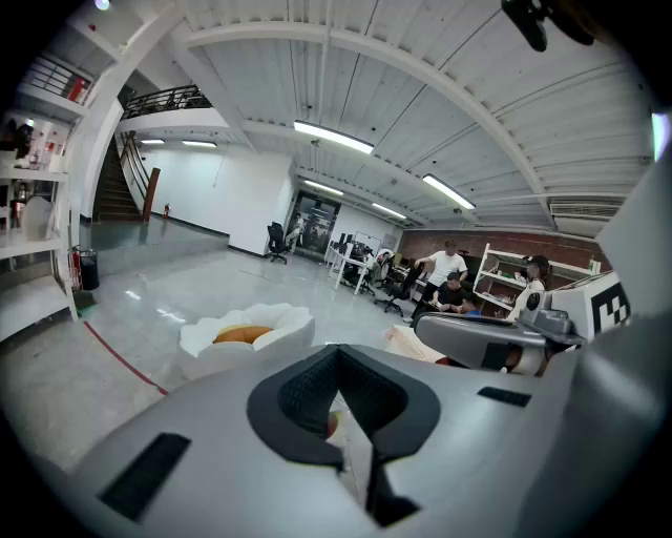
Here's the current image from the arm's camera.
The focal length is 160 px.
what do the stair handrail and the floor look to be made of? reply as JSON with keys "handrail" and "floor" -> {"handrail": "wood or brown-painted metal", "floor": "smooth, shiny coated concrete or similar"}
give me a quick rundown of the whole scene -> Wide fisheye view of a large, bright indoor workspace with a white ceiling and strip lights. A few people are gathered around desks and office chairs toward the right, with shelves and a staircase on the left. A gray gripper with dark fingers fills the foreground, and a white scalloped bowl-like object sits just beyond it.
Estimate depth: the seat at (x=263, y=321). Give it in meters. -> approximately 1.10m
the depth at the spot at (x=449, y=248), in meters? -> approximately 2.28m
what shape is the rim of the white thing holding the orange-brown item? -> It's roundish with a wavy, scalloped edge, like flower petals.
